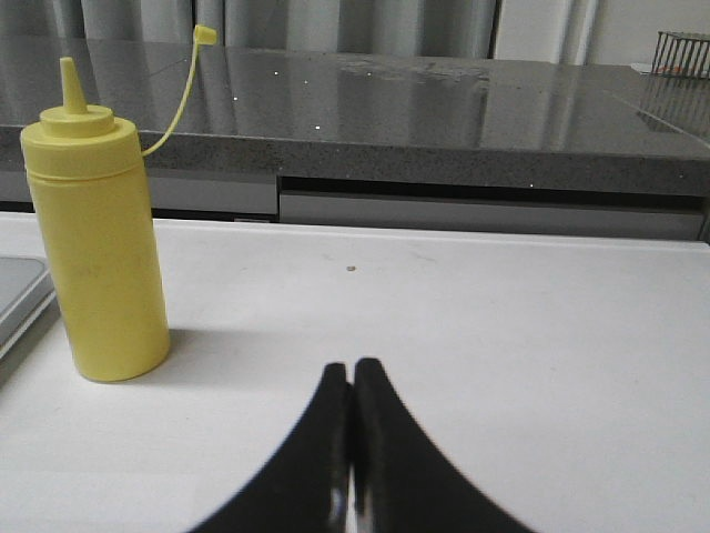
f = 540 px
The bottle at pixel [99, 244] is positioned to the gripper's left.
The depth at the bottle at pixel [99, 244] is three hundred twelve millimetres.
